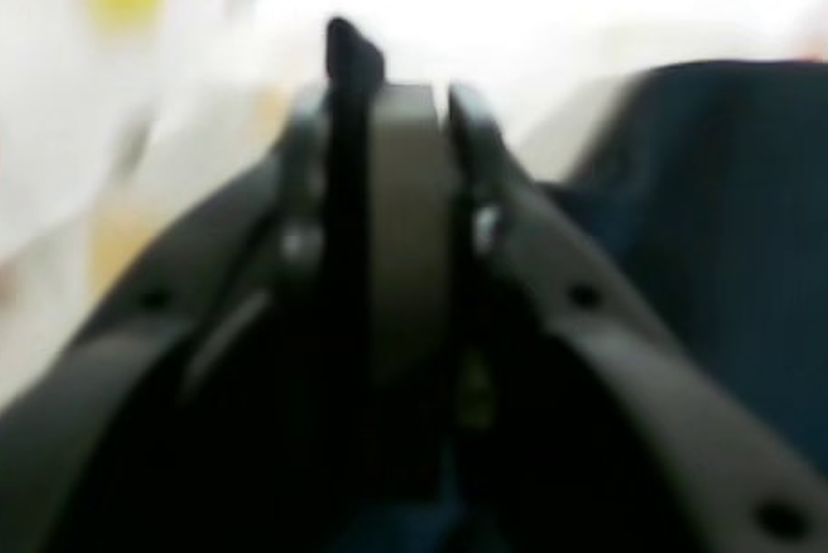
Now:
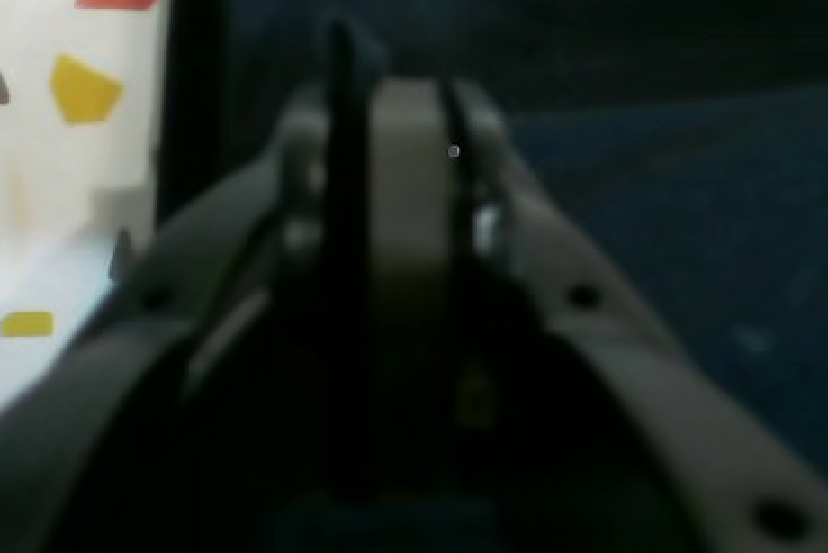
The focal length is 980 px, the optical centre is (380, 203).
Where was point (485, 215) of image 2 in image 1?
on the gripper
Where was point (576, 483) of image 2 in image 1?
on the gripper
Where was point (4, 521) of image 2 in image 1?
on the gripper
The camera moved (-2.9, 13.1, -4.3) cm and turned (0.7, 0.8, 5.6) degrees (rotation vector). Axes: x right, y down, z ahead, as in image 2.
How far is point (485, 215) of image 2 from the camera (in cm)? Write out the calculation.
Match in image 1: it moves with the camera, so can't triangulate
Depth: about 10.2 cm
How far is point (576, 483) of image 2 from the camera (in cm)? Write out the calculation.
Match in image 1: it moves with the camera, so can't triangulate
Depth: about 8.1 cm
